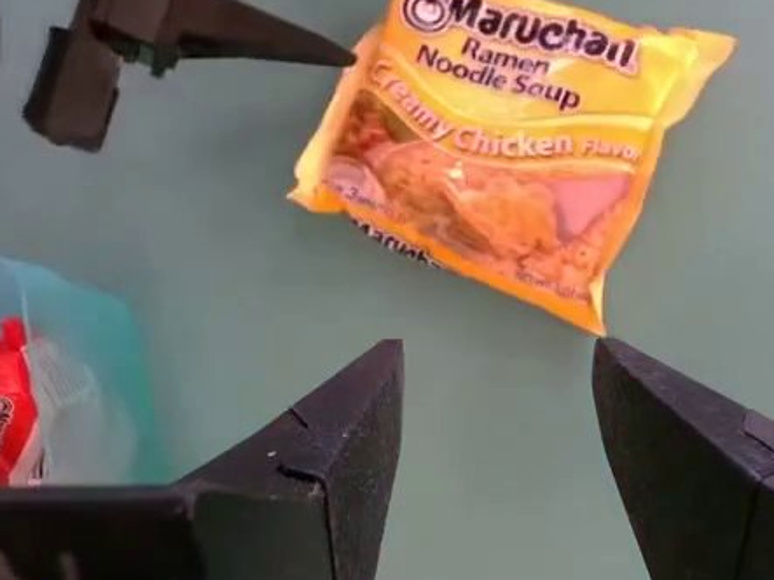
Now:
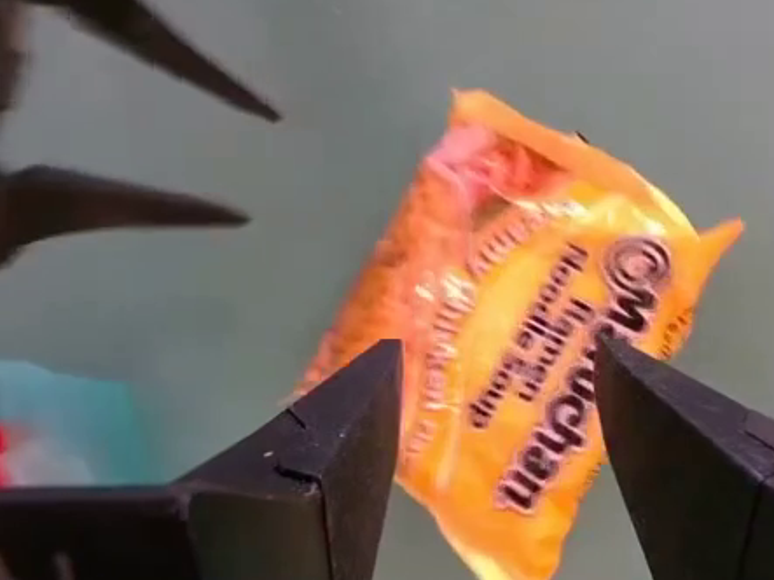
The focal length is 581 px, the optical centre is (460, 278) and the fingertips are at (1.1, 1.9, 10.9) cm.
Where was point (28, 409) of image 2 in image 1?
[41, 310]
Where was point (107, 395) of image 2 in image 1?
[111, 309]
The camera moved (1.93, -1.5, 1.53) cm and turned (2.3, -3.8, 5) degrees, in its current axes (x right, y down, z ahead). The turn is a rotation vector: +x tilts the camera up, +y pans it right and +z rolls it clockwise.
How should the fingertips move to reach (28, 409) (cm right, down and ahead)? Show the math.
Match in image 1: (41, 310)
Lens distortion: small
With the camera's turn undone = (41, 310) rotated by (-2.3, 3.8, -5) degrees = (100, 365)
Disparity in x = 100 - 28 = 72 px
Pixels from centre = 100 - 460 = -360 px
Depth = (focal length * move right - pixels from centre * move ahead) / disparity = (581 * 1.93 - (-360) * 1.53) / 72 = (1121.33 - (-550.8)) / 72 = 1672.13 / 72 = 23.2 cm
Right of the camera ~ -17.5 cm
Down from the camera ~ 5.3 cm
From the fingertips = (right, down, depth) - fingertips = (-17.5, 5.3, 23.2) - (1.1, 1.9, 10.9) = (-18.6, 3.4, 12.3) cm
If I closed now, would that point be between the fingertips? no
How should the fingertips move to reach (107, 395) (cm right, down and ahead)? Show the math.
Match in image 1: (111, 309)
Lens distortion: small
With the camera's turn undone = (111, 309) rotated by (-2.3, 3.8, -5) degrees = (165, 359)
Disparity in x = 165 - 107 = 58 px
Pixels from centre = 165 - 460 = -295 px
Depth = (focal length * move right - pixels from centre * move ahead) / disparity = (581 * 1.93 - (-295) * 1.53) / 58 = (1121.33 - (-451.35)) / 58 = 1572.68 / 58 = 27.1 cm
Right of the camera ~ -16.7 cm
Down from the camera ~ 5.5 cm
From the fingertips = (right, down, depth) - fingertips = (-16.7, 5.5, 27.1) - (1.1, 1.9, 10.9) = (-17.8, 3.6, 16.2) cm
If I closed now, would that point be between the fingertips? no
